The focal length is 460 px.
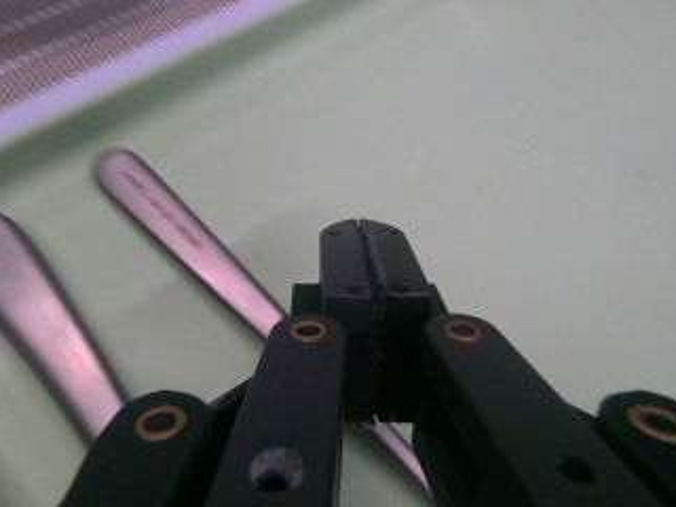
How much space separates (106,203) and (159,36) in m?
0.063

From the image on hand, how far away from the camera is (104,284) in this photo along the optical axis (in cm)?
11.1

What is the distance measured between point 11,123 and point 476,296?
0.140 metres

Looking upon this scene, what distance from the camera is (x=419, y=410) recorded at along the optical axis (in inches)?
3.21

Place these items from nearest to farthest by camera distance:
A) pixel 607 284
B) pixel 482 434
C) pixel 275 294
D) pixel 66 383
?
pixel 482 434, pixel 66 383, pixel 275 294, pixel 607 284

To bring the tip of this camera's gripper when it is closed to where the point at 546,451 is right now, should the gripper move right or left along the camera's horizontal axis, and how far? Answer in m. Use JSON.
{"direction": "right", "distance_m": 0.020}

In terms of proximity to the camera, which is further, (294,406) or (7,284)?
(7,284)

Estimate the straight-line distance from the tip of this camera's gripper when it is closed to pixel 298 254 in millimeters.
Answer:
20

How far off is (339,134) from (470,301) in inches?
2.51

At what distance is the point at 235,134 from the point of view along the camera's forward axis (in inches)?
5.31

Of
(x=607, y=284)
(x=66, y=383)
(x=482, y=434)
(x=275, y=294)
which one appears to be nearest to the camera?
(x=482, y=434)

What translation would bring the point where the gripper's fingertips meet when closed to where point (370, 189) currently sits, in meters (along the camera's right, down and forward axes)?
(0.007, -0.021, 0.027)

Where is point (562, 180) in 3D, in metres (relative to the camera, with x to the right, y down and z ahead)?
(0.075, -0.024, 0.158)

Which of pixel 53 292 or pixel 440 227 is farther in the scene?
pixel 440 227

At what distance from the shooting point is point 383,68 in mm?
158

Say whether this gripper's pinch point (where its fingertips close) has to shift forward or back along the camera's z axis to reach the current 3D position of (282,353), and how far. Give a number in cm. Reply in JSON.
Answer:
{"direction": "back", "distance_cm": 4.5}

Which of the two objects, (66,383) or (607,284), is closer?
(66,383)

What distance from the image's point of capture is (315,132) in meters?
0.142

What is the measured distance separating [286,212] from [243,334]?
0.037 meters

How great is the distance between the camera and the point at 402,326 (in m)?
0.081

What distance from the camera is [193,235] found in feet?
0.395

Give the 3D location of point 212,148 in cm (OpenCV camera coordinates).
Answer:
(-3.7, -3.0, 13.1)

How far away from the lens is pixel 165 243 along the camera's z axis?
0.118m

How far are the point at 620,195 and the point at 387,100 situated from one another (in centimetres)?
8.6

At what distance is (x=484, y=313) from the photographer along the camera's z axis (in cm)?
13.3

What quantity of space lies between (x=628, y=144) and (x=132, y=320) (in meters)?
0.177

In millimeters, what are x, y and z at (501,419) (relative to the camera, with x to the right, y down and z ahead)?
(20, 20, 57)
